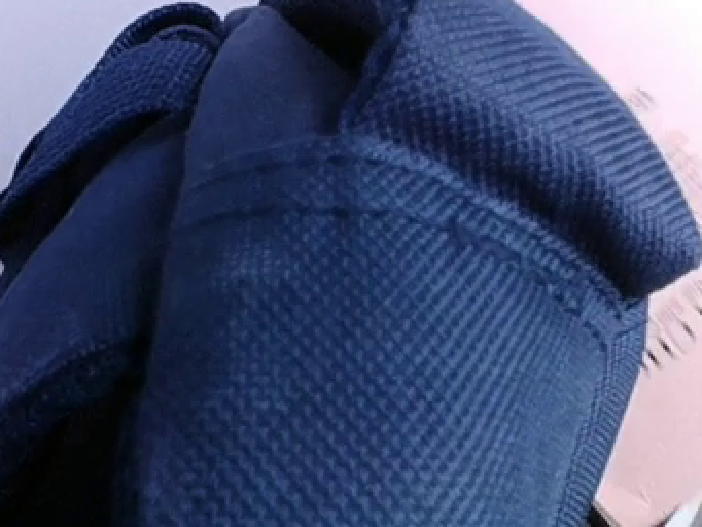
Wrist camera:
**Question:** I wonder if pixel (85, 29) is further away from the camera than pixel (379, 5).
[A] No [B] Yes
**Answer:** [B]

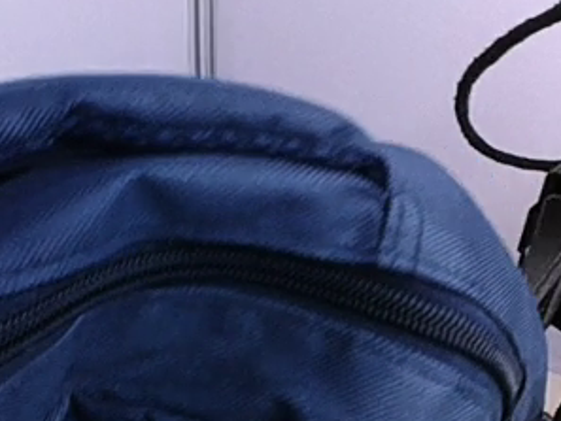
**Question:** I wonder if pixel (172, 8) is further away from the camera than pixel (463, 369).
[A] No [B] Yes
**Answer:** [B]

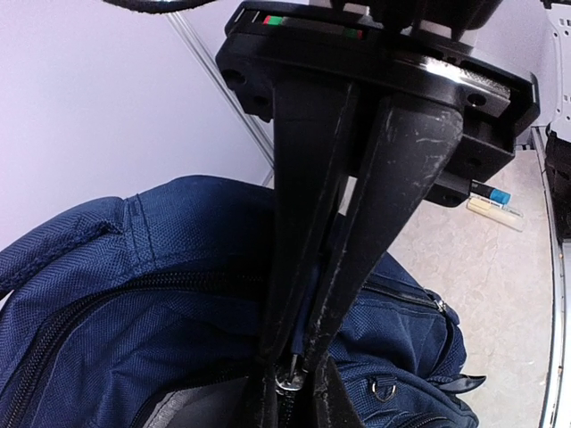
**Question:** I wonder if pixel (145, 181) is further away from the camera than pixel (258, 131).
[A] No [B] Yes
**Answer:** [A]

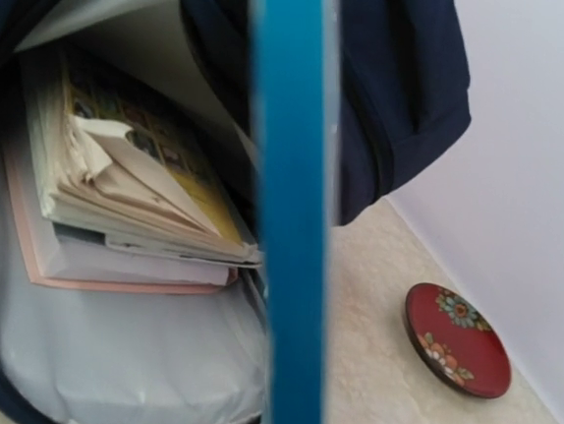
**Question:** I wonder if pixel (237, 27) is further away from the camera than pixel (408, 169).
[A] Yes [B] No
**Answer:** [B]

